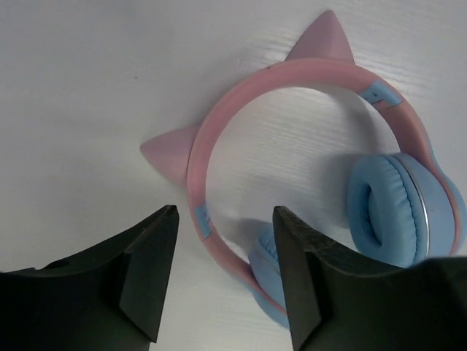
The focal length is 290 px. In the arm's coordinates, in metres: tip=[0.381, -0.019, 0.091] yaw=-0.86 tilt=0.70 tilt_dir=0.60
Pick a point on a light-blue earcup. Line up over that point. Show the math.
Light-blue earcup: at (399, 211)
Spot straight below the gripper: (219, 181)
Offset right in the image ≈ 0.106 m
Offset up in the image ≈ -0.008 m
Image right, in the arm's axes = (cos(yaw), sin(yaw)) = (cos(-0.86), sin(-0.86)) = (0.652, -0.758)
Image up, in the arm's axes = (-sin(yaw), cos(yaw)) = (0.758, 0.652)
Move = offset right × image right + offset up × image up = 0.106 × (0.652, -0.758) + (-0.008) × (0.758, 0.652) = (0.063, -0.086) m
Target = tip + move = (0.381, -0.019) + (0.063, -0.086) = (0.444, -0.105) m
Length of the move = √(0.063² + (-0.086)²) = 0.107 m
Lined up already (within 0.02 m)? 0.107 ≥ 0.02, so no
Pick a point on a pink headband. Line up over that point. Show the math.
Pink headband: at (319, 58)
Spot straight below the gripper: (219, 181)
Offset right in the image ≈ 0.068 m
Offset up in the image ≈ 0.087 m
Image right, in the arm's axes = (cos(yaw), sin(yaw)) = (cos(-0.86), sin(-0.86)) = (0.652, -0.758)
Image up, in the arm's axes = (-sin(yaw), cos(yaw)) = (0.758, 0.652)
Move = offset right × image right + offset up × image up = 0.068 × (0.652, -0.758) + 0.087 × (0.758, 0.652) = (0.110, 0.005) m
Target = tip + move = (0.381, -0.019) + (0.110, 0.005) = (0.491, -0.014) m
Length of the move = √(0.110² + 0.005²) = 0.110 m
Lined up already (within 0.02 m)? 0.110 ≥ 0.02, so no
